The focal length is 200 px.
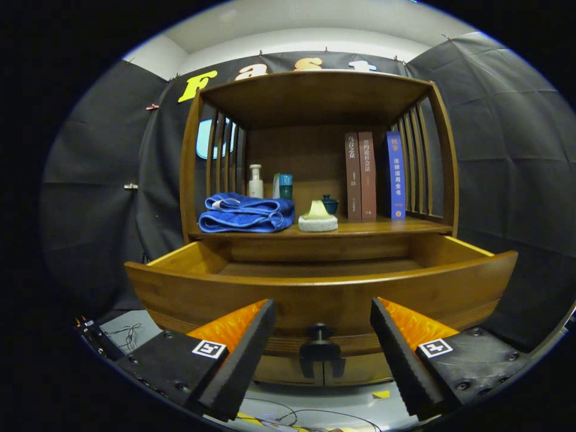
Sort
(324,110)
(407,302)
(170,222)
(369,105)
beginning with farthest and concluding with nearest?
(170,222) > (324,110) > (369,105) > (407,302)

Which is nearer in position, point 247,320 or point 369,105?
point 247,320

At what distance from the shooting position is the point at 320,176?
65.0 centimetres

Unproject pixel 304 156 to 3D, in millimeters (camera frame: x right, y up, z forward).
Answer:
(51, 238, 653)

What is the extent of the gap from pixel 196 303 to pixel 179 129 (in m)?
1.309

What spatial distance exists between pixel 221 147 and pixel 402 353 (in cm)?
57.7

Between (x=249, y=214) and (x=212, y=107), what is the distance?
1.218ft

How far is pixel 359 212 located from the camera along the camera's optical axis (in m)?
0.486

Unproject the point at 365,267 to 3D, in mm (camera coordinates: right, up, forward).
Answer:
(166, -130, 394)

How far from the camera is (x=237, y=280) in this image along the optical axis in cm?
17.4

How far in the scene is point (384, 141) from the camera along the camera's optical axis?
1.527ft

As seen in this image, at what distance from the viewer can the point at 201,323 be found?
18.5 cm

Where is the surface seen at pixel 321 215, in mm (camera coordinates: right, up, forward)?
(60, 1, 350)

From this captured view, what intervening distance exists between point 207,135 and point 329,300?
1.188 meters

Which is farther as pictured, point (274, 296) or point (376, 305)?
point (274, 296)

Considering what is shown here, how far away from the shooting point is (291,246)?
478 millimetres

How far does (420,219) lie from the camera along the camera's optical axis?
0.395 m

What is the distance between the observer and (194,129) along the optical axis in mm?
362

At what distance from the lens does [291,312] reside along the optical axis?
0.163 m

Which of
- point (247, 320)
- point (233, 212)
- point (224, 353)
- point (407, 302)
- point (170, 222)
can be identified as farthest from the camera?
point (170, 222)

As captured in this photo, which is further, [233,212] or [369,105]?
[369,105]

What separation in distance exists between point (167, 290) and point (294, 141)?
2.086 feet

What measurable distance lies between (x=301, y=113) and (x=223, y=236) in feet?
1.534
